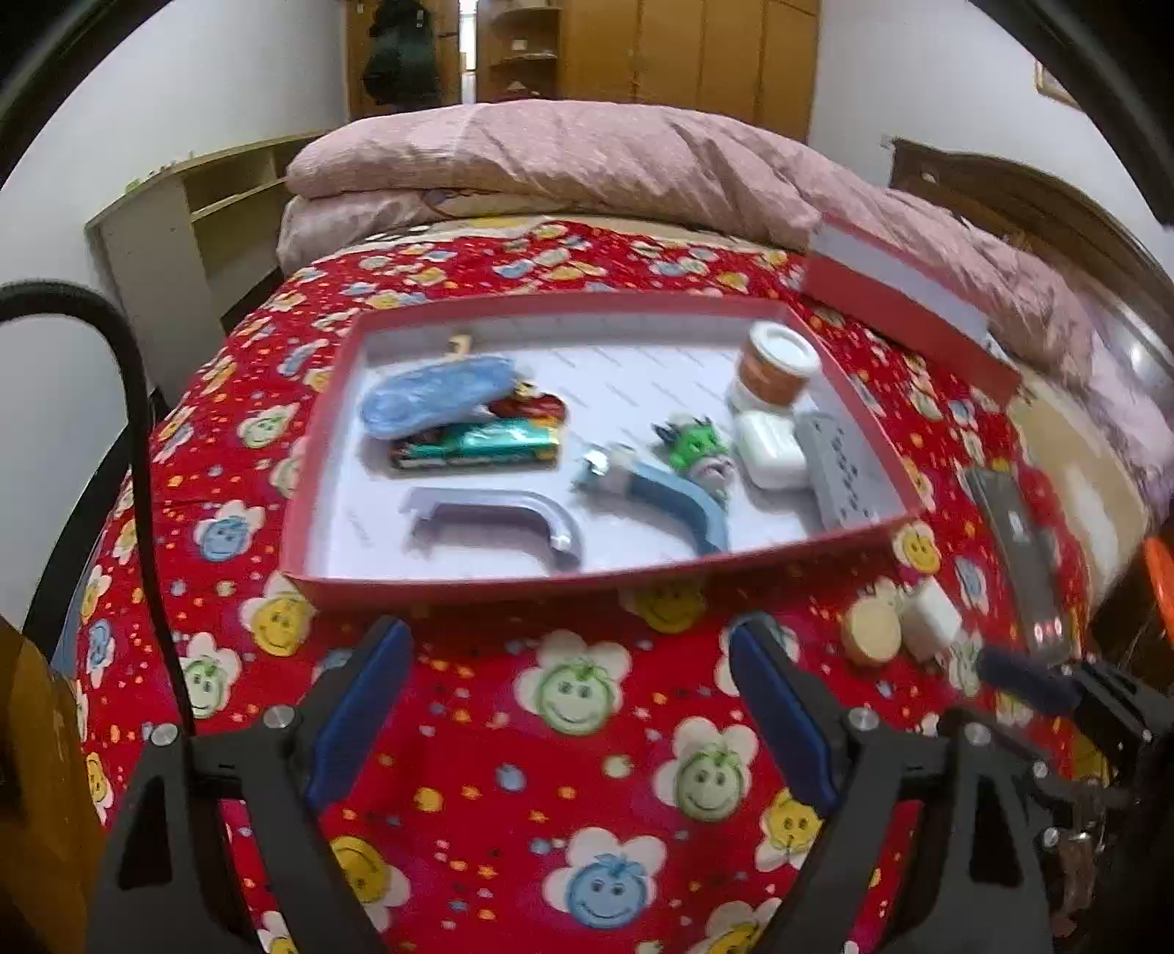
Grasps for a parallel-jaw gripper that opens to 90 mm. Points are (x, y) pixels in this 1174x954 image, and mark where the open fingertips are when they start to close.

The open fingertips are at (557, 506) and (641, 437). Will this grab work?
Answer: Yes

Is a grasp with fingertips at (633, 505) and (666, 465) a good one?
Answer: Yes

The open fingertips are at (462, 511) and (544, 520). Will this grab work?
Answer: No

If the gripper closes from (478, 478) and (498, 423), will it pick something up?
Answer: No

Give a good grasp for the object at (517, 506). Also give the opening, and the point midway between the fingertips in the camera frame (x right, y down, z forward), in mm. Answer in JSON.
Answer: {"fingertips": [[488, 550], [515, 484]], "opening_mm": 35, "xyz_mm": [-27, 6, 185]}

